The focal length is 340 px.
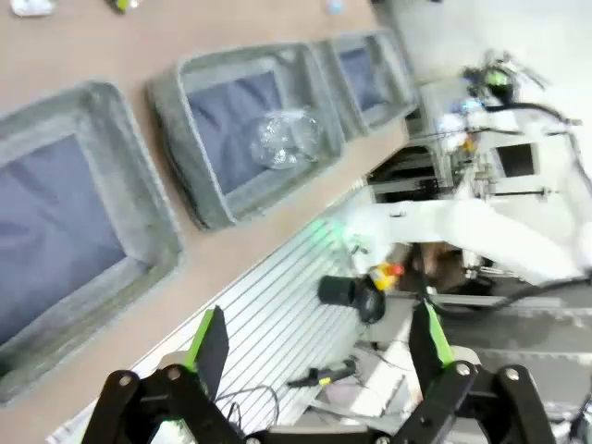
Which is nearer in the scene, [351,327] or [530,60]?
[351,327]

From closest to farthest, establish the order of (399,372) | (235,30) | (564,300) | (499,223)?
(235,30)
(499,223)
(399,372)
(564,300)

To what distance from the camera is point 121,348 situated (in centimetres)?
35.7

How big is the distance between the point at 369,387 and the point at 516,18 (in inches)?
129.49

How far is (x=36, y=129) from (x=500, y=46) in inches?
137.61

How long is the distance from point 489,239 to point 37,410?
0.871 meters

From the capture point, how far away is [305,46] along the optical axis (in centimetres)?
50.3

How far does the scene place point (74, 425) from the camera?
1.276 ft

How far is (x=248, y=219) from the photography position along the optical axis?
1.372 feet

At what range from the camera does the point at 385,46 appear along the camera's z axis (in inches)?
29.04

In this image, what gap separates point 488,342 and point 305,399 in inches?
109.74

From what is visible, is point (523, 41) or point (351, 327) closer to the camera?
point (351, 327)

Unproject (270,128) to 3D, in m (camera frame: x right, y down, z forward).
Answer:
(-0.046, -0.159, 0.519)

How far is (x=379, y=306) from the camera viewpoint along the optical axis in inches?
42.56

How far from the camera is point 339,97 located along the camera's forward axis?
0.616 metres

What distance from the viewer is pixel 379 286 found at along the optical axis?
40.51 inches

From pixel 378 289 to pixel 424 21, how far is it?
3069 mm

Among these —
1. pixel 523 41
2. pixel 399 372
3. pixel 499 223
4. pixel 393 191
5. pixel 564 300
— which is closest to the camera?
pixel 499 223

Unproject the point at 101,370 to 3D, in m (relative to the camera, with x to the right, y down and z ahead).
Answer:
(-0.241, 0.174, 0.332)

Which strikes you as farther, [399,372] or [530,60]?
[530,60]

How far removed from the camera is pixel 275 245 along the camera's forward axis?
565 millimetres

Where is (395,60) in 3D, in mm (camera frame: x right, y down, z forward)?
(244, -424, 755)

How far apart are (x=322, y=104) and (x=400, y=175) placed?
1800 mm
